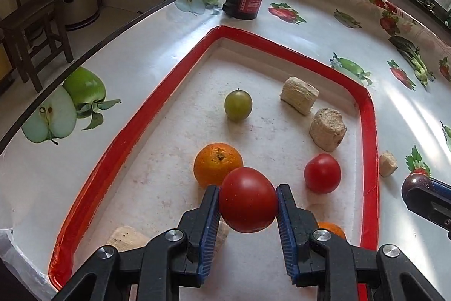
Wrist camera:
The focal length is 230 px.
1. open gripper how much for the tomato @ (247,196), in millimeters?
28 millimeters
2. If you measured from the camera, would the orange @ (215,160) or the beige chunk @ (326,131) be closer?
Looks like the orange.
3. Say the depth of the tomato @ (247,196). In millimeters, please.
About 104 millimeters from the camera.
